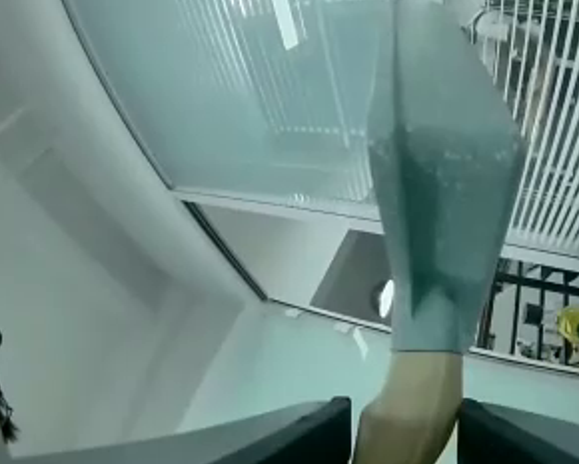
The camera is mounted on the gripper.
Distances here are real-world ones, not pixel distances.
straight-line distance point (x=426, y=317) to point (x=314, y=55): 25.2 inches.
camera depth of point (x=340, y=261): 89.4 inches.
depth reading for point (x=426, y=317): 3.5 inches.
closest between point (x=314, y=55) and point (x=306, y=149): Point (x=314, y=55).
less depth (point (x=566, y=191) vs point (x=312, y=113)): Point (x=566, y=191).
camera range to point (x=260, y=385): 64.1 inches.
